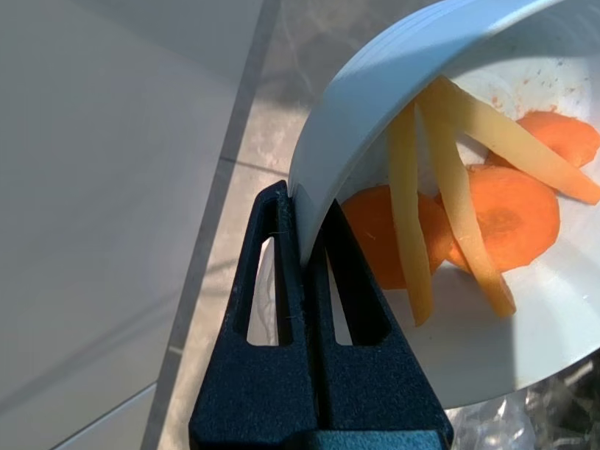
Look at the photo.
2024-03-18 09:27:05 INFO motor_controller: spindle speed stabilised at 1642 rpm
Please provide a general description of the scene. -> A dark gripper holds the rim of a white bowl containing orange round slices and pale yellow strips that resemble cut vegetables. Strong light casts shadows across the scene, with a plain grey surface on the left and a pale floor beneath. Some clear, shiny material is visible near the lower right corner.
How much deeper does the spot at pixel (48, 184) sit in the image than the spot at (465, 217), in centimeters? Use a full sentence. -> With the spot at (465, 217) set to zero depth, the spot at pixel (48, 184) sits at 10.5 centimetres.
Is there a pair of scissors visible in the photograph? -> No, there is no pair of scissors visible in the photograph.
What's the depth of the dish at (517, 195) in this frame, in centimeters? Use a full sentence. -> From the viewpoint of this photo, the dish at (517, 195) is 15.4 centimetres away.
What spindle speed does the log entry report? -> The log entry reports a spindle speed of 1642 rpm.
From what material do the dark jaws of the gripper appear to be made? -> Dark, rigid plastic
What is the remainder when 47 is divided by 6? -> The remainder when 47 is divided by 6 is 5.
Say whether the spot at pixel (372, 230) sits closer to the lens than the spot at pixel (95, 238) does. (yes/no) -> Yes.
